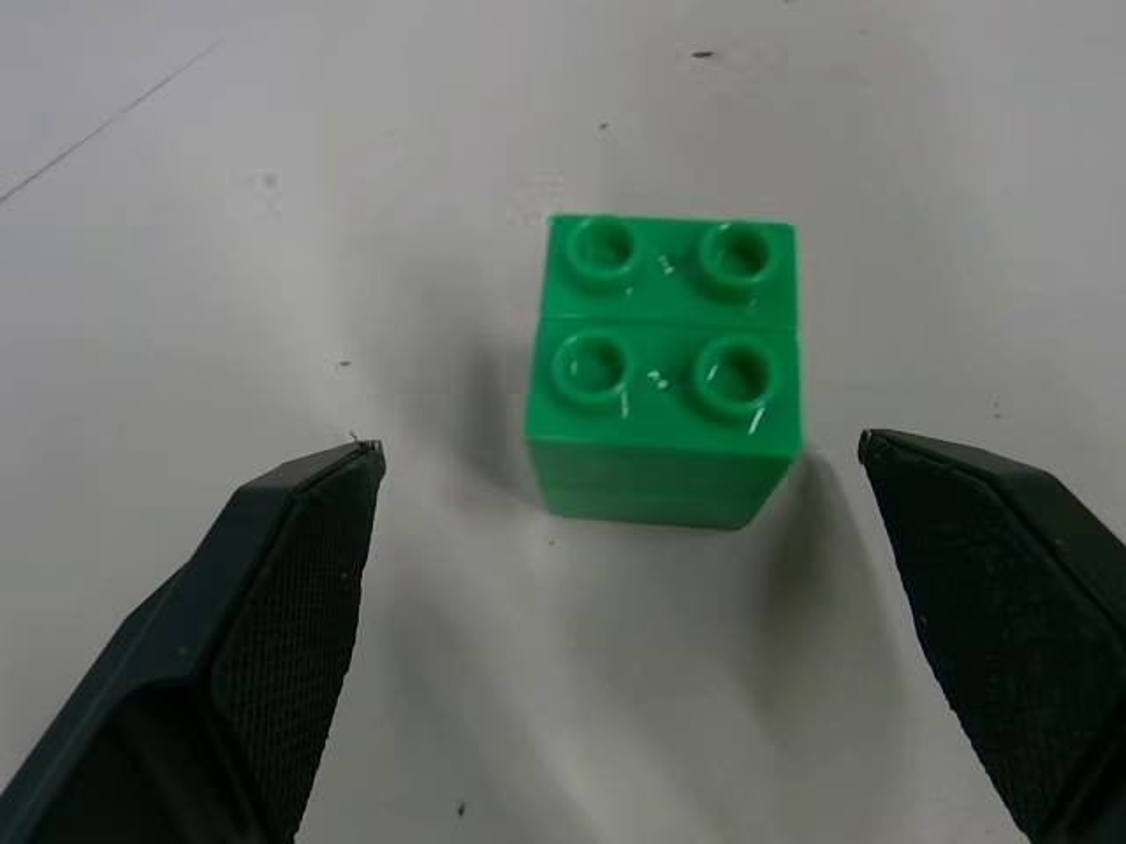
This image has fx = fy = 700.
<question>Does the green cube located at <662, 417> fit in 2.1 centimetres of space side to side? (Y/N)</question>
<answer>N</answer>
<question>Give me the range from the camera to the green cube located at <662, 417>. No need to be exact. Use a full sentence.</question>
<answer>The distance between the lens and the green cube located at <662, 417> is 8 centimetres.</answer>
